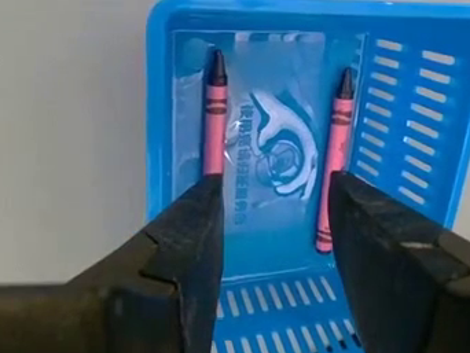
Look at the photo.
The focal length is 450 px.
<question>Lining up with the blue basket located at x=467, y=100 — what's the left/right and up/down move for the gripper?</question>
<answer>70 mm right; 10 mm up.</answer>
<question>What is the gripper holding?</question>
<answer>Nothing, its fingers are open</answer>
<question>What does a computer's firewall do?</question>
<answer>A firewall filters network traffic to block unwanted connections.</answer>
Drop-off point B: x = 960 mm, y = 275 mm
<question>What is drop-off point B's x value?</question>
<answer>960 mm</answer>
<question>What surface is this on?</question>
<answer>Everything rests on a plain, pale grey surface.</answer>
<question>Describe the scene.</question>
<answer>A blue plastic basket with slotted sides holds two pink crayons with dark tips. A clear, printed plastic sheet or bag lies in the basket between them. Two dark gripper fingers reach in from the bottom of the view.</answer>
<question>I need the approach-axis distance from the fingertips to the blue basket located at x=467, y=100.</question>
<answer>50 mm.</answer>
